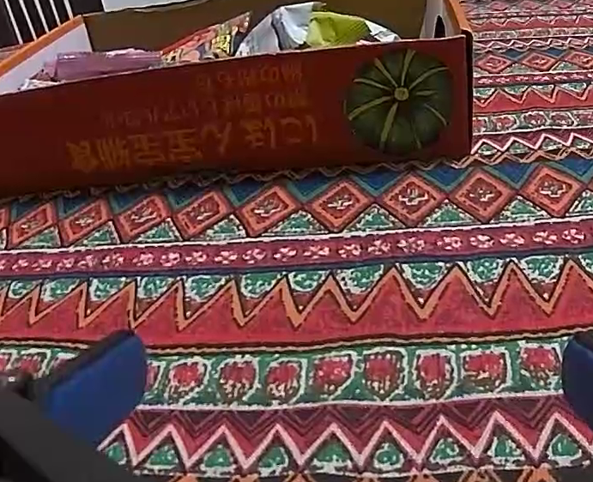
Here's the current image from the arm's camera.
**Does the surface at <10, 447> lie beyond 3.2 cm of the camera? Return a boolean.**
true

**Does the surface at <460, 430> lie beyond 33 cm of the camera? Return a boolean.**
false

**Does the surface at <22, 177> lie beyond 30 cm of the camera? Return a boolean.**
true

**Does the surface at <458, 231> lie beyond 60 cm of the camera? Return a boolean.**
false

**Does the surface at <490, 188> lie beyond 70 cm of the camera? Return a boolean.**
false

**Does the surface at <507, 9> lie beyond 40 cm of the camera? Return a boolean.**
true

